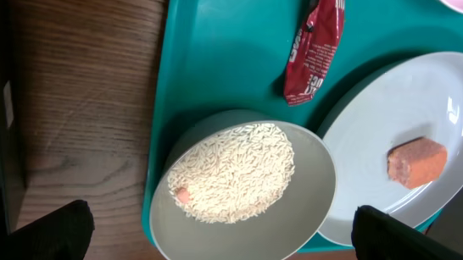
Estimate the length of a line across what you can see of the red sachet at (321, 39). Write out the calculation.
True span ≈ 2.5 cm
Opposite edges: (299, 30), (336, 45)
Span in the image = √((336 - 299)² + (45 - 30)²) = 40 px
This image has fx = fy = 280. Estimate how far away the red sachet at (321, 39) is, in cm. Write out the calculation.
Distance from the camera = focal length × true span / span in the image = 280 × 2.5 / 40 = 17.5 cm
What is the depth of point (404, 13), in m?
0.19
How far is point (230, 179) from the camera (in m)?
0.20
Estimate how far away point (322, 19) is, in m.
0.16
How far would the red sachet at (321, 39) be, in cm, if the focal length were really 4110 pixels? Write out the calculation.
Distance from the camera = focal length × true span / span in the image = 4110 × 2.5 / 40 = 256.9 cm
